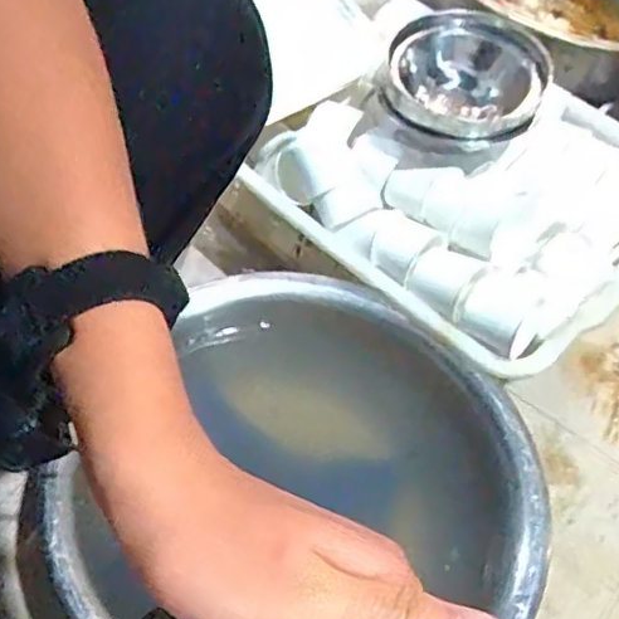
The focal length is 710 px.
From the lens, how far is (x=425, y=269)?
80.0 cm

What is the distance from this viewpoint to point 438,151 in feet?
2.805

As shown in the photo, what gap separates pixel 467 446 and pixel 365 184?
0.316 m

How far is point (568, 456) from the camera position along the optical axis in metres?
0.904

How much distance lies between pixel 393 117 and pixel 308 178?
0.383ft

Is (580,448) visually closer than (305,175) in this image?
No

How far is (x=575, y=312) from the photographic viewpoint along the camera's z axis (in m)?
0.765

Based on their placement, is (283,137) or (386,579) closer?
(386,579)

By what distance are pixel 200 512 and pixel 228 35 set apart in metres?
0.276

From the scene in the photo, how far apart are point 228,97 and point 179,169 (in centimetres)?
6.5

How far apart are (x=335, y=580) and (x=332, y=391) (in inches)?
23.02

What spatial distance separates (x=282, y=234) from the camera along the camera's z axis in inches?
34.53

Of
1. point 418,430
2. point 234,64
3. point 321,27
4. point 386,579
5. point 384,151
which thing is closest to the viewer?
point 386,579

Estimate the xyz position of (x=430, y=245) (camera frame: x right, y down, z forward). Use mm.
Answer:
(124, -63, 796)

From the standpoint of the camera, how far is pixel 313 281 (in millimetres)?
803

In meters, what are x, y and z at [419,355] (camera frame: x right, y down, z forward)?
(0.112, 0.052, 0.769)

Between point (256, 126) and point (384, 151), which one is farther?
point (384, 151)

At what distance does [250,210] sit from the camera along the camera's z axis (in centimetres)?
88.4

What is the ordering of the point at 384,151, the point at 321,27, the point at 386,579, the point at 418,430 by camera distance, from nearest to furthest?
the point at 386,579
the point at 418,430
the point at 384,151
the point at 321,27

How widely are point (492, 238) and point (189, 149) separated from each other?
1.402 ft

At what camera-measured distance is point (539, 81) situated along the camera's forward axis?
33.50 inches

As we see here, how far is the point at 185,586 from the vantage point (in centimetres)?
20.6

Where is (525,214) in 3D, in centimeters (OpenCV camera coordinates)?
(23.1, -9.8, 84.2)
